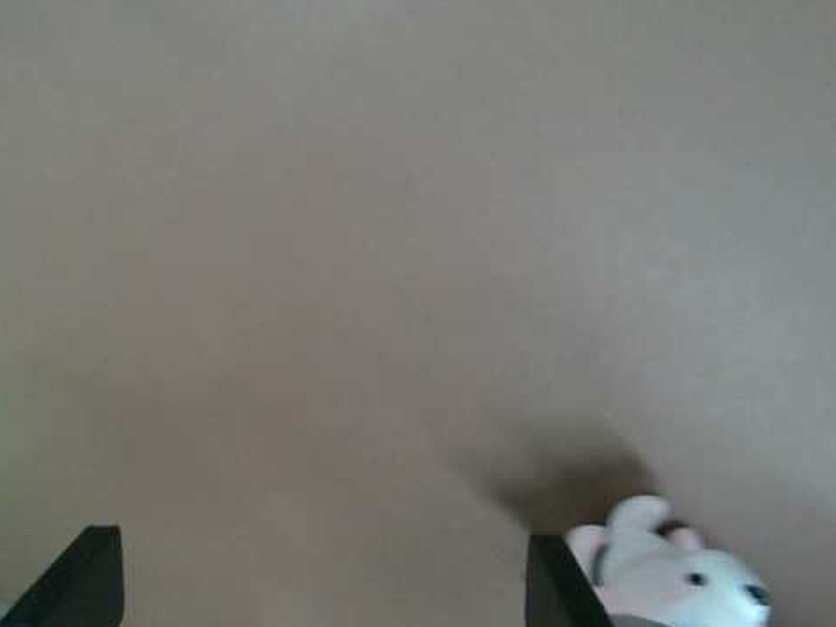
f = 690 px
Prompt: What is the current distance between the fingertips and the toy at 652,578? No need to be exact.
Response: 446 mm

